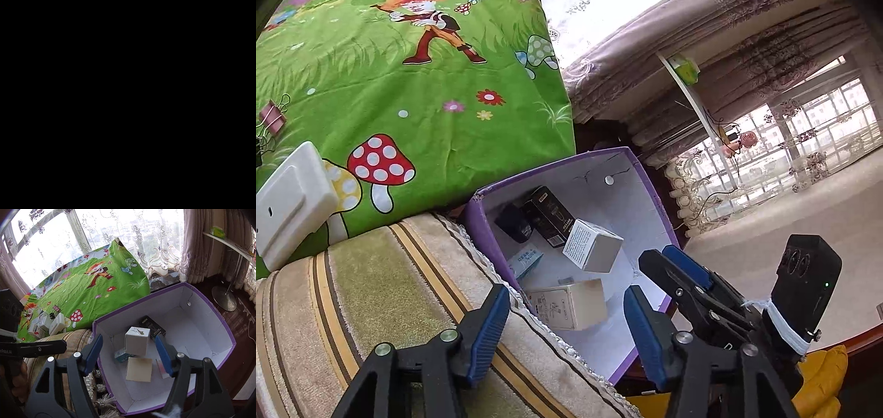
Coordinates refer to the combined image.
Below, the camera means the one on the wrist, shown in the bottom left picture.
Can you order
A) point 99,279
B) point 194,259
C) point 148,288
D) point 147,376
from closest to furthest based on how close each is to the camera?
point 147,376 < point 148,288 < point 99,279 < point 194,259

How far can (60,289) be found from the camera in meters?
0.472

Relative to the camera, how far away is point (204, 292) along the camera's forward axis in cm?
91.0

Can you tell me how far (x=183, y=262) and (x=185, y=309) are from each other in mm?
784

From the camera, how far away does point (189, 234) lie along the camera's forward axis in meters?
0.536

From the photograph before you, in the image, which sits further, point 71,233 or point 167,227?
point 167,227

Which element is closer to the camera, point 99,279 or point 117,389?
point 117,389

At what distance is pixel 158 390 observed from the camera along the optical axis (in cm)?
19.1

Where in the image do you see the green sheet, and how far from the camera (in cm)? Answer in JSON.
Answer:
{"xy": [89, 292], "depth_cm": 34.9}

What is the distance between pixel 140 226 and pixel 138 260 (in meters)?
0.318

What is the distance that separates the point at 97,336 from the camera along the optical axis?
0.106m

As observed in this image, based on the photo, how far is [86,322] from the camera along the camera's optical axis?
26.3 centimetres

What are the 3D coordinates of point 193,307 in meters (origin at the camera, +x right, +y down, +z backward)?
(0.208, -0.004, -0.272)

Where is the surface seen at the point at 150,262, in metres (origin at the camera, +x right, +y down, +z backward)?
(0.212, -0.465, -0.898)

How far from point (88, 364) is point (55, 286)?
2.354ft

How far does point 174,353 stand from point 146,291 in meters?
0.226

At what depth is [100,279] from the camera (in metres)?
0.391

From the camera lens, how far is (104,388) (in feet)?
0.453
